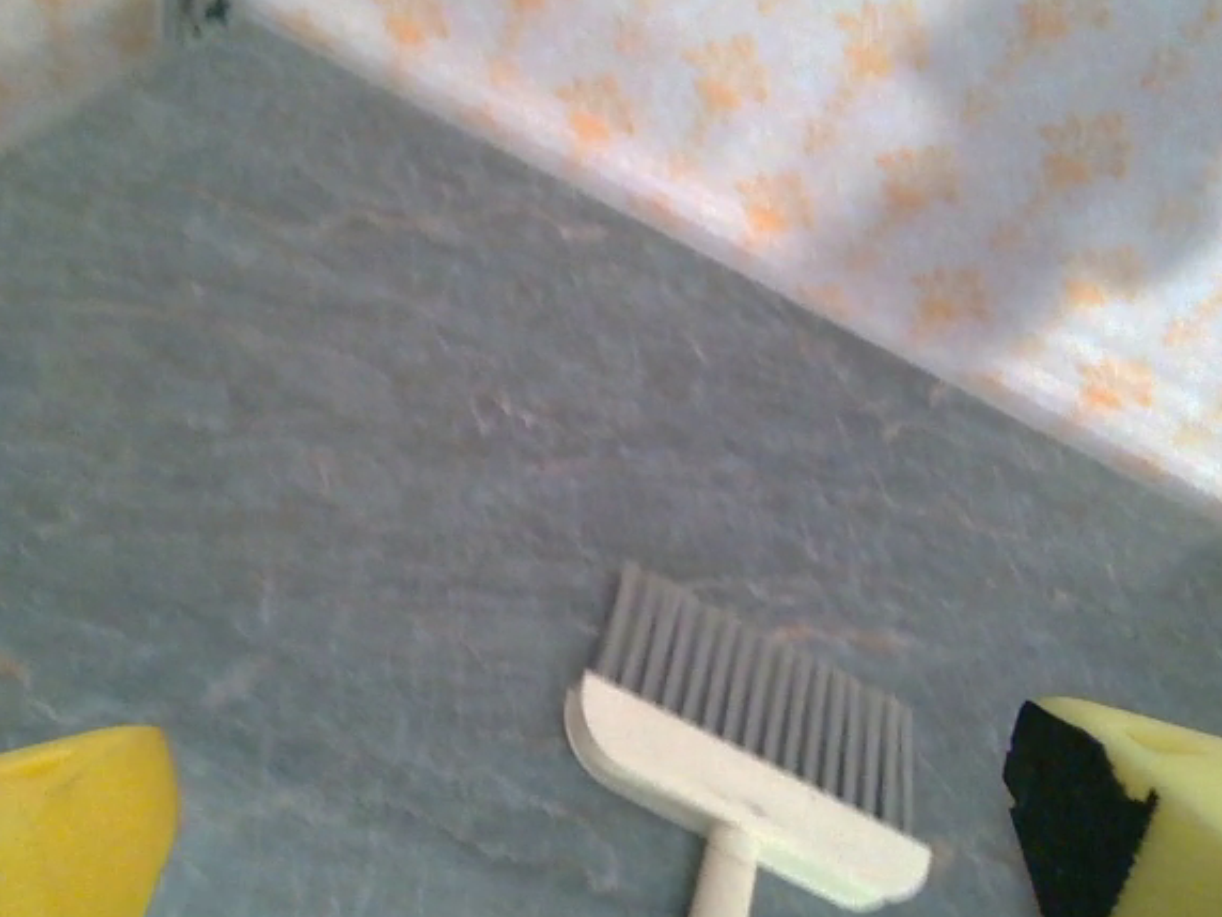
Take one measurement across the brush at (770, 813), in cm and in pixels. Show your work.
Actual size ≈ 15.9 cm
Edges: (566, 706), (918, 891)
Size in pixels = sqrt((918 - 566)^2 + (891 - 706)^2) = 398 px
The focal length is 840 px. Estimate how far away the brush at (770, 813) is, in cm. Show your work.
Distance = focal length * actual size / size in pixels = 840 * 15.9 / 398 = 33.6 cm
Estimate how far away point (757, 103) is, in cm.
54.8
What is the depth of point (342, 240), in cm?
46.8
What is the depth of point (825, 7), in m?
0.500
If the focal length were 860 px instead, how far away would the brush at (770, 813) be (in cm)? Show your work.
Distance = focal length * actual size / size in pixels = 860 * 15.9 / 398 = 34.4 cm
